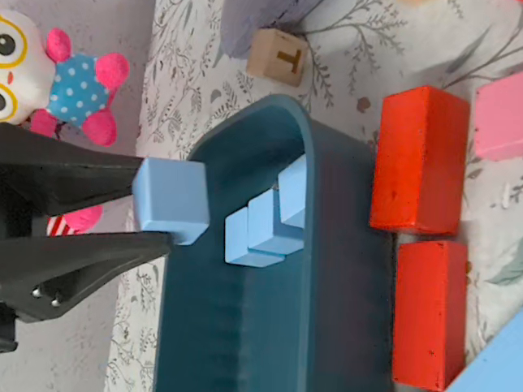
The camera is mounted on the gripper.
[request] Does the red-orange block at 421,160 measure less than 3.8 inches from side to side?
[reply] Yes.
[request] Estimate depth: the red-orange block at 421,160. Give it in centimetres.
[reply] About 23.9 centimetres.
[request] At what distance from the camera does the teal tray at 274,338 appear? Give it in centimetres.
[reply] About 36.0 centimetres.
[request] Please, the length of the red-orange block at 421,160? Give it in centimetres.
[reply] About 6.1 centimetres.
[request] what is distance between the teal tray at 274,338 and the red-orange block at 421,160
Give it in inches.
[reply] About 6.5 inches.
